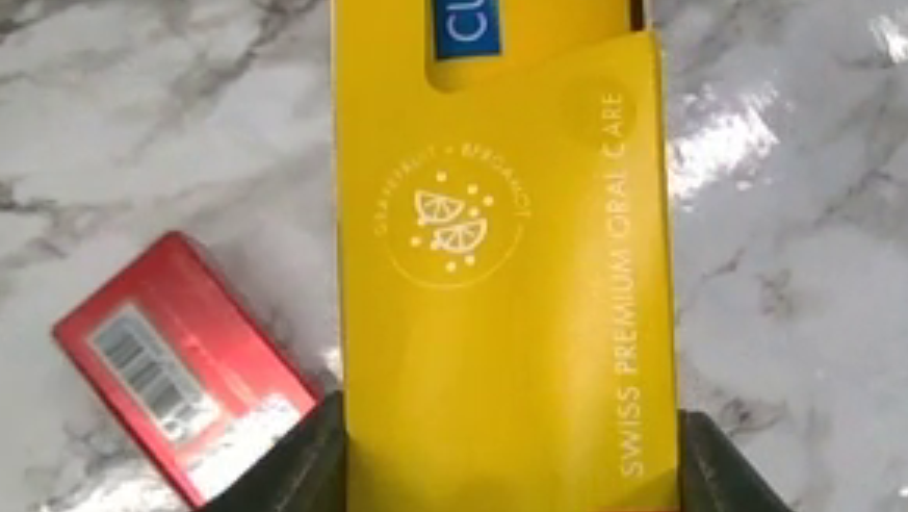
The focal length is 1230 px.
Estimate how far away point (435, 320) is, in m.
0.137
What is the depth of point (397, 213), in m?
0.138
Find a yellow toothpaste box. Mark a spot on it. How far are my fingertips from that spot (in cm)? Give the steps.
Where the fingertips would meet: at (529, 438), depth: about 14.9 cm
Yellow toothpaste box: at (497, 82), depth: about 14.0 cm
Forward = object depth - fingertip depth = 14.0 - 14.9 = -0.9 cm
Right of the fingertips: about -0.3 cm
Down from the fingertips: about -4.2 cm
Distance = sqrt(forward^2 + right^2 + down^2) = sqrt((-0.9)^2 + (-0.3)^2 + (-4.2)^2) = 4.3 cm
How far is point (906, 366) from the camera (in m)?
0.400
